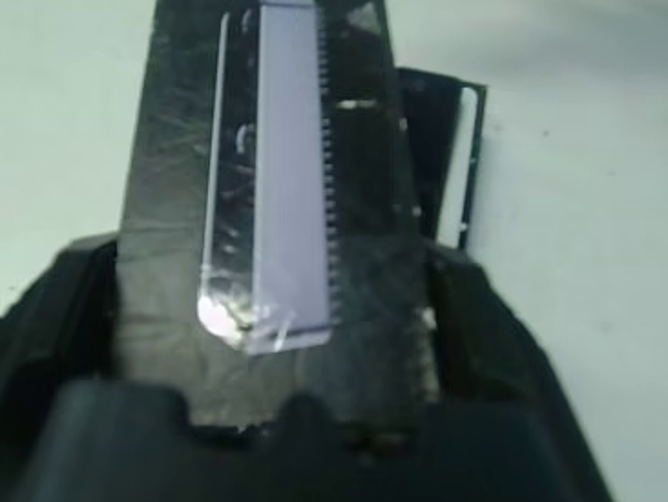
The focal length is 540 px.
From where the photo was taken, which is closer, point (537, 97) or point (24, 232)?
point (24, 232)

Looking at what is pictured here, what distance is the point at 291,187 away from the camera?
0.103 meters

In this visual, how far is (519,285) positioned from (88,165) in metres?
0.170

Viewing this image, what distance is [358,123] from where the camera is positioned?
0.112 meters

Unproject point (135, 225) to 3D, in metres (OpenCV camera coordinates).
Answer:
(-0.037, -0.005, 0.097)

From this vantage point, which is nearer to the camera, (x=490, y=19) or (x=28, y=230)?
(x=28, y=230)

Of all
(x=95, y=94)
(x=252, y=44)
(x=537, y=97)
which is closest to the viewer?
(x=252, y=44)

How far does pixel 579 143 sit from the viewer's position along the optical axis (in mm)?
255

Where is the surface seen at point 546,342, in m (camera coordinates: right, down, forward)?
(0.071, 0.031, 0.193)

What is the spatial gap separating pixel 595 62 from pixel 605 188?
8.6 centimetres

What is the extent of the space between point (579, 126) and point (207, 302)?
22.4 centimetres

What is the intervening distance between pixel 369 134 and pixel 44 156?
156 mm

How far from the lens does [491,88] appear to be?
0.883 feet

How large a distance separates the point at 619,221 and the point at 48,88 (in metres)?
0.244

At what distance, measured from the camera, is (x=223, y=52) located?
12.1 centimetres

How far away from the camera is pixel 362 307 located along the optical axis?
91mm

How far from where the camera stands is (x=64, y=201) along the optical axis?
0.641 ft

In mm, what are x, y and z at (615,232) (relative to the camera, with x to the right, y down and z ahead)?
(108, -6, 227)

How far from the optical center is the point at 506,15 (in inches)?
12.13

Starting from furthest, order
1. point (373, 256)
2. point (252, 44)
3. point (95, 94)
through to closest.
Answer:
1. point (95, 94)
2. point (252, 44)
3. point (373, 256)

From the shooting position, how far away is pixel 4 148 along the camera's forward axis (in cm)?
20.6

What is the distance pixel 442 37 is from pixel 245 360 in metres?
0.248

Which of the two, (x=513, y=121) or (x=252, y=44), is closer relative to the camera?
(x=252, y=44)
